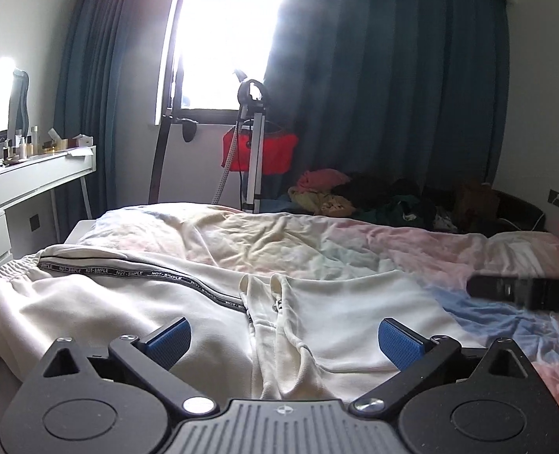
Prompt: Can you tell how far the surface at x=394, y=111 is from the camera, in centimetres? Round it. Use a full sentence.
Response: In camera coordinates, the surface at x=394, y=111 has a depth of 163 centimetres.

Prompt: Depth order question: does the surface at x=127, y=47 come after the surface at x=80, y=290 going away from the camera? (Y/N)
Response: Y.

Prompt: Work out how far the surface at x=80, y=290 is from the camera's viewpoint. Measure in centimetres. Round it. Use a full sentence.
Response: Along the camera's viewing axis, the surface at x=80, y=290 is 28 centimetres out.

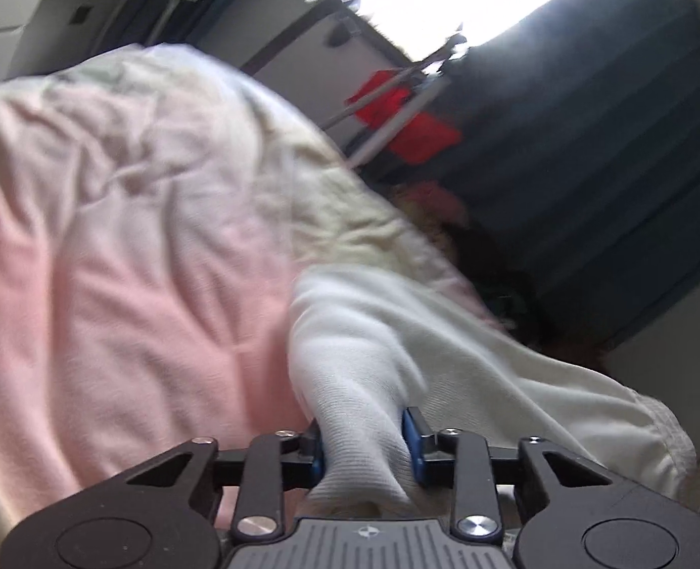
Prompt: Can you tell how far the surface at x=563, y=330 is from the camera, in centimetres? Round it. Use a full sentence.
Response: In camera coordinates, the surface at x=563, y=330 has a depth of 170 centimetres.

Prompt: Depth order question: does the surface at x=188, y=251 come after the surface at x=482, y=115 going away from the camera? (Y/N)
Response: N.

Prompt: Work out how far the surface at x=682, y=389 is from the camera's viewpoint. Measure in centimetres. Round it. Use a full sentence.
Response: Along the camera's viewing axis, the surface at x=682, y=389 is 127 centimetres out.

